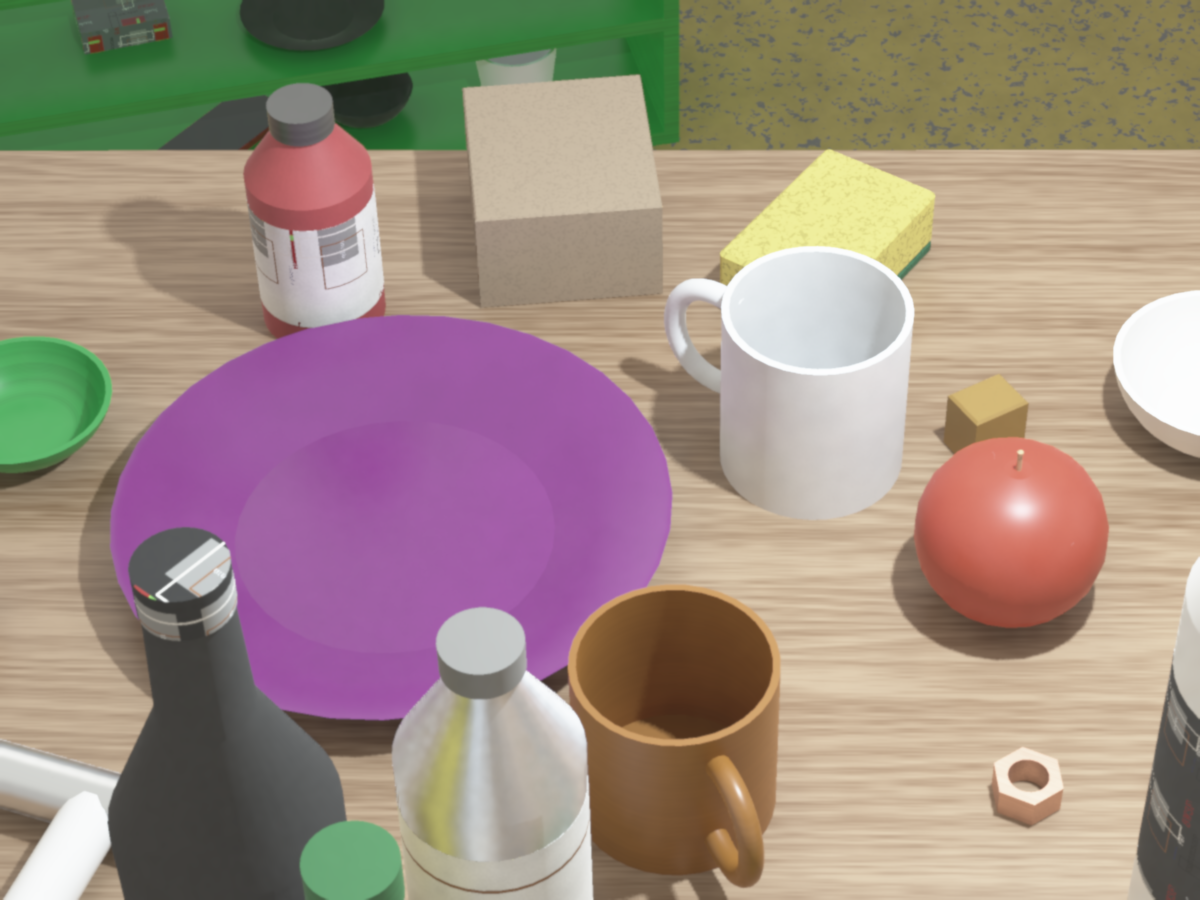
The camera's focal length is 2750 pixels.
Q1. Could you estimate how far the plate at (402, 499) is from the camera? (in meters) Leave out the unit.
A1. 1.24

Q2. How much more depth does the box at (563, 191) have than the nut at (1032, 772)? (in meters) Leave out the unit.
A2. 0.19

Q3. How far does the camera sit from the block at (984, 414)? (in meters) Leave out the unit.
A3. 1.23

Q4. How far is it from the box at (563, 191) over to the block at (984, 414)? (in meters) Leave out the unit.
A4. 0.23

Q5. The surface at (356, 132) farther than the surface at (499, 533) by? (in meters) Leave out the unit.
A5. 1.54

Q6. Camera distance of the surface at (1024, 386)? (in meters) Leave out the unit.
A6. 1.29

Q7. Which has the larger depth value, the surface at (423, 879) or the surface at (538, 675)?
A7. surface at (538, 675)

Q8. is the surface at (884, 555) closer than 0.65 m to the camera
Return a boolean.
A8. False

